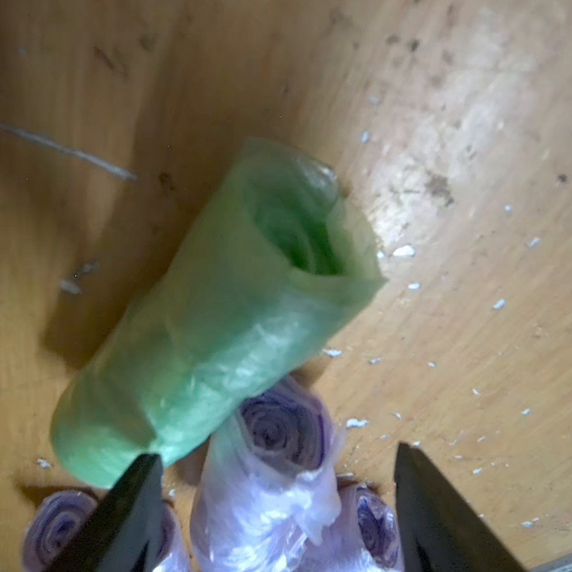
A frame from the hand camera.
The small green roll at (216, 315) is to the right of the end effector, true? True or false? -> False.
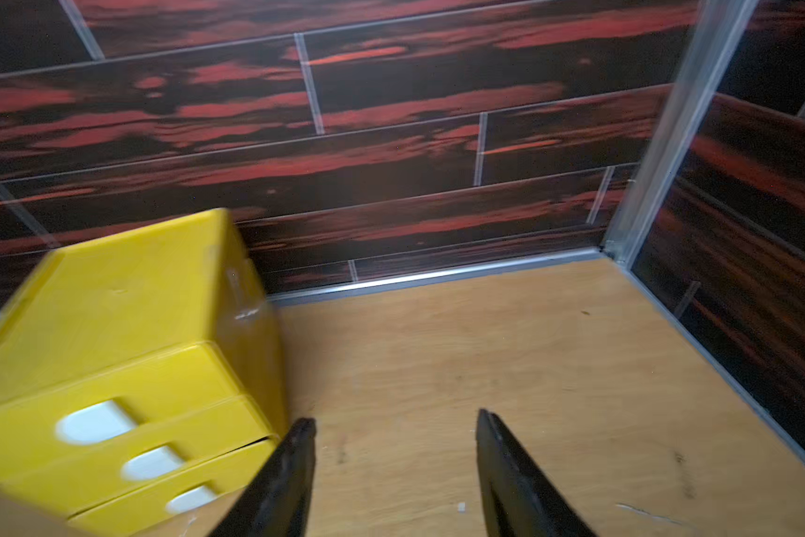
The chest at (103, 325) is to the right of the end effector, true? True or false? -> False.
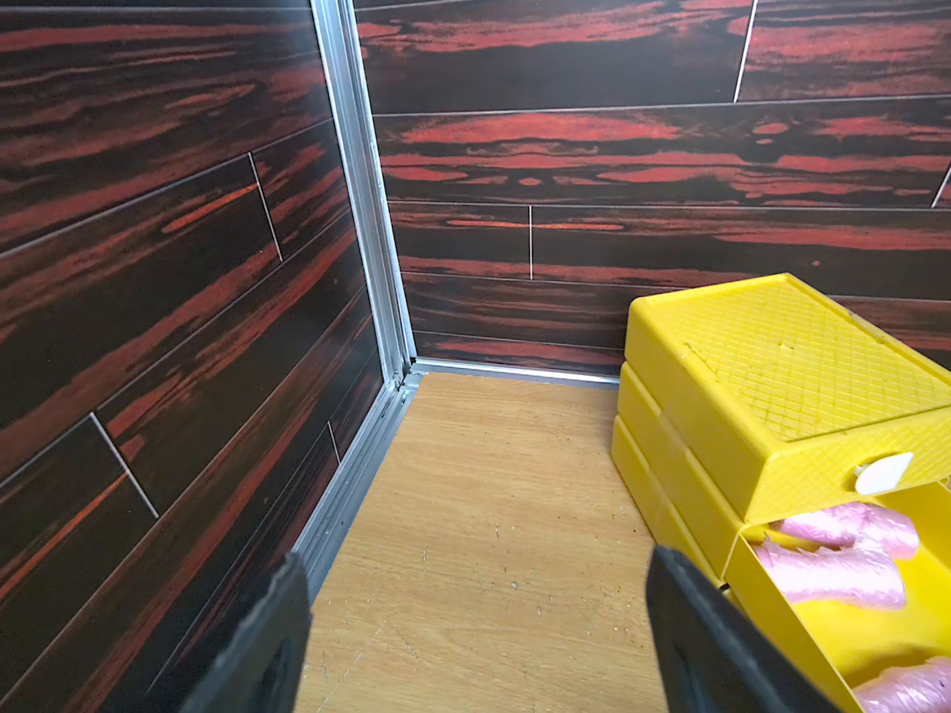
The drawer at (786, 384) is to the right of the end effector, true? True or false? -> True.
